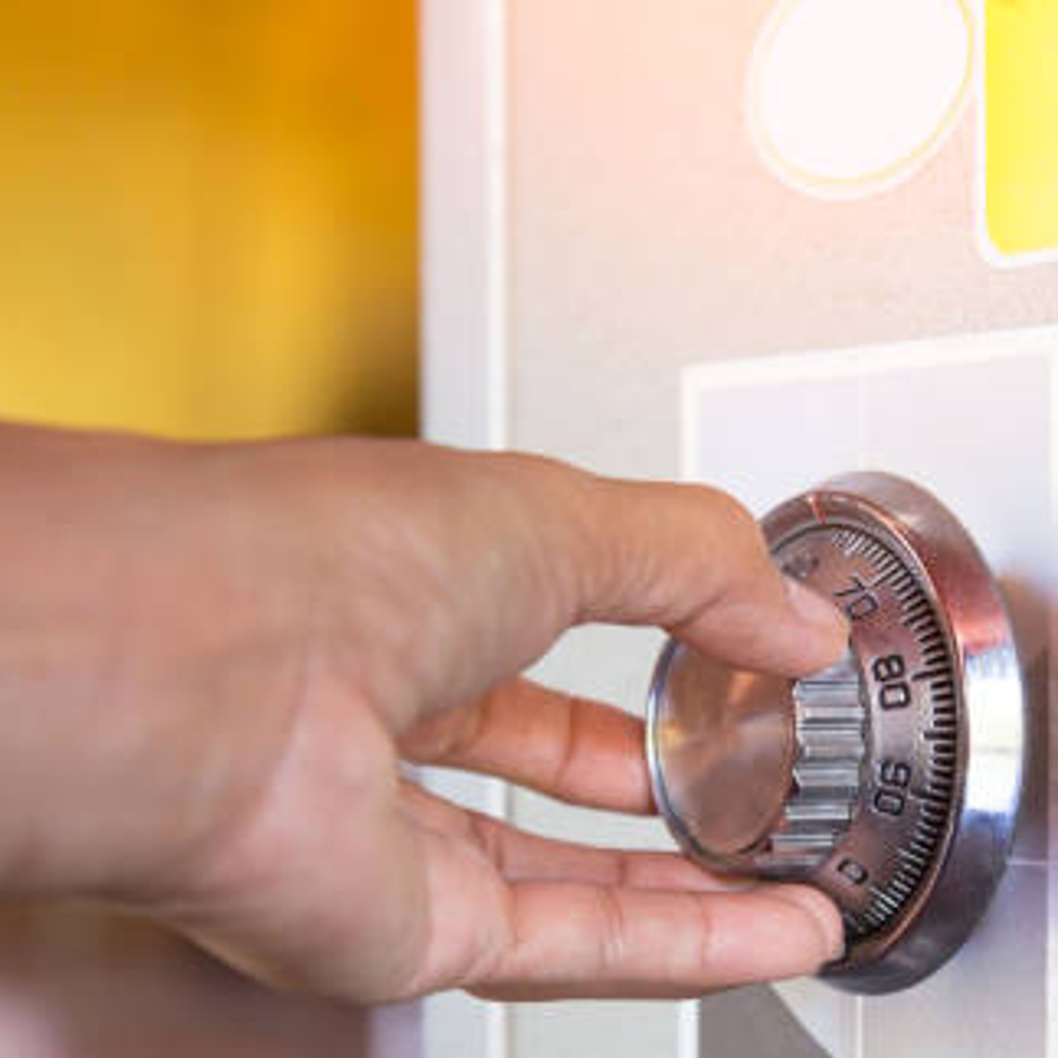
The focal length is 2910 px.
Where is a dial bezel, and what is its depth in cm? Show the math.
Location: (977, 735)
Opposite edges: (905, 479), (912, 977)
Size in the image = √((912 − 905)² + (977 − 479)²) = 498 px
Physical size ≈ 7.6 cm
Distance from the camera = focal length × physical size ÷ size in the image = 2910 × 7.6 ÷ 498 = 44.4 cm
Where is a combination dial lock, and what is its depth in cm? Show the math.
Location: (859, 732)
Opposite edges: (846, 987), (879, 476)
Size in the image = √((879 − 846)² + (987 − 476)²) = 512 px
Physical size ≈ 7.9 cm
Distance from the camera = focal length × physical size ÷ size in the image = 2910 × 7.9 ÷ 512 = 44.9 cm
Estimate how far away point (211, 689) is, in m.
0.380
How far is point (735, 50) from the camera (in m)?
0.492
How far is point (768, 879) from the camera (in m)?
0.458
